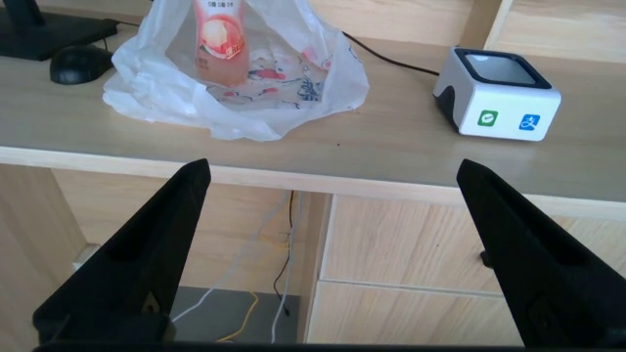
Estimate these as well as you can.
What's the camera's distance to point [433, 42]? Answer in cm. 63.5
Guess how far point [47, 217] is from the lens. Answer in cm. 89.8
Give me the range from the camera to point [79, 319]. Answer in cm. 6.3
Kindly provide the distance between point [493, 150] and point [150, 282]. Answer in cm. 34.1
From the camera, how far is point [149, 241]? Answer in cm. 8.5
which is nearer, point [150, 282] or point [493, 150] point [150, 282]
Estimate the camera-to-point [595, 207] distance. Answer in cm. 30.0
